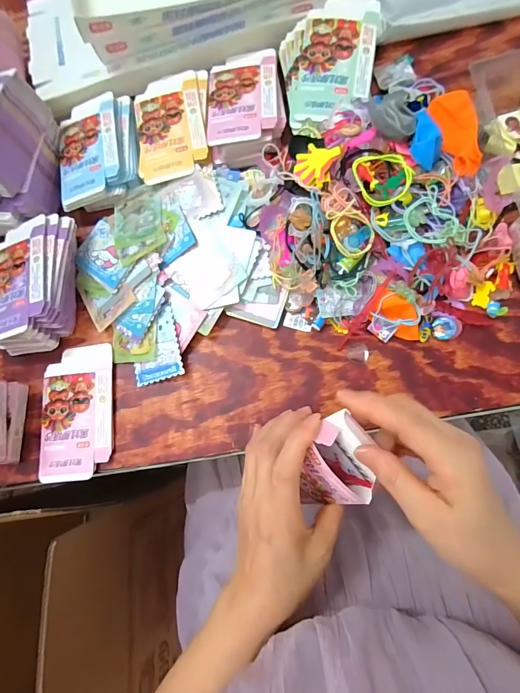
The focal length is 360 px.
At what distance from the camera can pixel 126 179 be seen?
45.3cm

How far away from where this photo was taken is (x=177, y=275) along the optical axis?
1.394ft

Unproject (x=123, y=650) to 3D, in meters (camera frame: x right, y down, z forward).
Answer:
(-0.187, 0.415, 0.495)

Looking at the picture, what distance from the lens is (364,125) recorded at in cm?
39.8

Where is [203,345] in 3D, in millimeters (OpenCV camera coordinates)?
(-66, -1, 425)

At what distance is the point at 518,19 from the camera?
46.3 cm

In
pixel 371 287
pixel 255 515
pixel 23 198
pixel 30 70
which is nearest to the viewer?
pixel 255 515

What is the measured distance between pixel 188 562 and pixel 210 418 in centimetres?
19.3

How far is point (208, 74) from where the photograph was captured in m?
0.464

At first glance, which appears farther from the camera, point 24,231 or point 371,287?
point 24,231

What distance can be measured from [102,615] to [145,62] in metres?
0.737

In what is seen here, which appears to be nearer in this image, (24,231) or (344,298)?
(344,298)

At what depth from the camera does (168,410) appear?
0.412m

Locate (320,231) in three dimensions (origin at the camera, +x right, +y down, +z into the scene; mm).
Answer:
(66, -126, 398)

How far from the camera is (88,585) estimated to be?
1.626 ft

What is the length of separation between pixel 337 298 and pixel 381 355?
0.079 meters

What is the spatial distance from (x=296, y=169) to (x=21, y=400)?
41.6 cm

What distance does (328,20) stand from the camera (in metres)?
0.423

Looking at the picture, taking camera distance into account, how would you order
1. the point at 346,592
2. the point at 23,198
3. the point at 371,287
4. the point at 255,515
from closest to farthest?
the point at 255,515
the point at 346,592
the point at 371,287
the point at 23,198

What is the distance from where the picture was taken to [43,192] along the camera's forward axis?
45.5cm

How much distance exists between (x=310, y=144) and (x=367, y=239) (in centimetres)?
12.7

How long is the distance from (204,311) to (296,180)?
18.0cm

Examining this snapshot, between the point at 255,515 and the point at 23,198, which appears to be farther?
the point at 23,198
